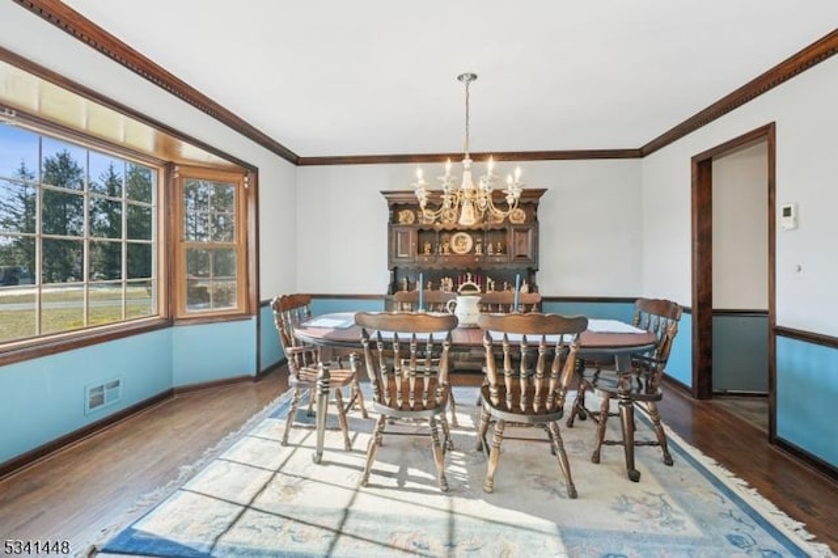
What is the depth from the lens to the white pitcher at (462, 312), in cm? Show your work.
Edge pixels: (446, 308), (480, 308)
Actual span parallel to the image plane ≈ 23.7 cm
Span in the image = 480 - 446 = 34 px
Focal length ≈ 410 px
Distance = focal length × actual span / span in the image = 410 × 23.7 / 34 = 285.8 cm
